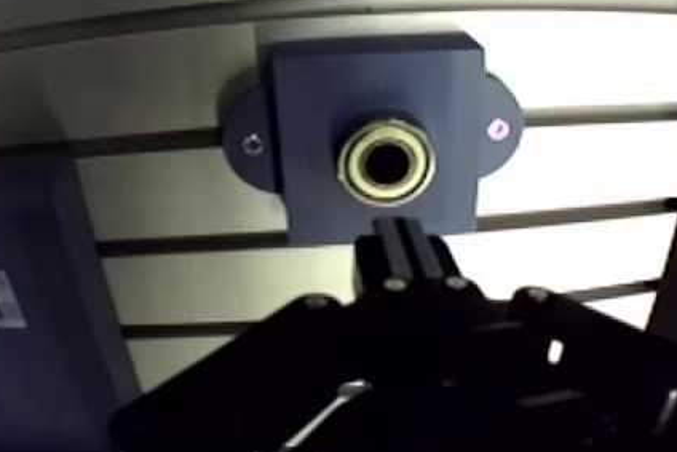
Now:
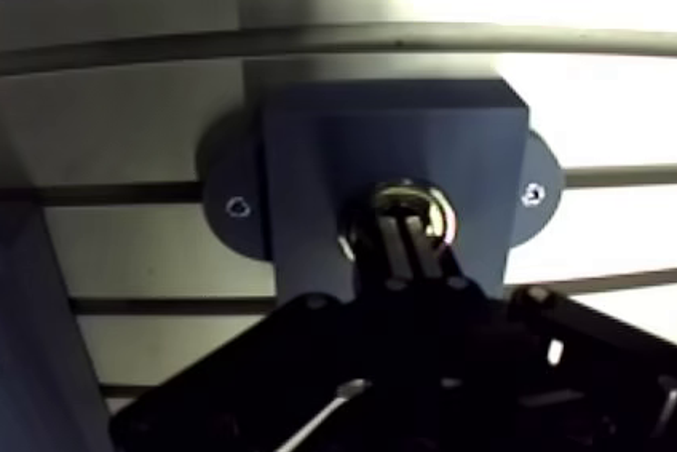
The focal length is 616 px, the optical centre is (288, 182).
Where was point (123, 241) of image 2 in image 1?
[149, 185]
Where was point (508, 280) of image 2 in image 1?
[480, 211]
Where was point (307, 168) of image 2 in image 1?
[306, 106]
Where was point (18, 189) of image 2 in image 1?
[57, 143]
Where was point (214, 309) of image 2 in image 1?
[230, 244]
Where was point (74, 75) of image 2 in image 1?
[109, 41]
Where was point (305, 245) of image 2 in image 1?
[309, 177]
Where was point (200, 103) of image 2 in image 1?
[215, 60]
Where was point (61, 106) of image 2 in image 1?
[97, 67]
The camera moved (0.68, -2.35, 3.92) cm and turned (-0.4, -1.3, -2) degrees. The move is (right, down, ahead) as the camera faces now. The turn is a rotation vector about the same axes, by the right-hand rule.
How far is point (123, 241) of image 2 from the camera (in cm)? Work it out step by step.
Same point in image 1: (149, 185)
Lens distortion: small
Corrected for the turn = (149, 185) rotated by (0.4, 1.3, 2) degrees = (164, 176)
Disparity in y = 176 − 241 = -65 px
Pixels from centre = 176 − 182 = -6 px
Depth = (focal length × move down − pixels from centre × move ahead) ÷ disparity = (616 × (-2.35) − (-6) × 3.92) ÷ (-65) = (-1447.6 − (-23.52)) ÷ (-65) = -1424.08 ÷ (-65) = 21.9 cm
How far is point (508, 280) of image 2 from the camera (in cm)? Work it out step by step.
Same point in image 1: (480, 211)
Lens distortion: too large to triangulate
Estimated depth ≈ 22.0 cm
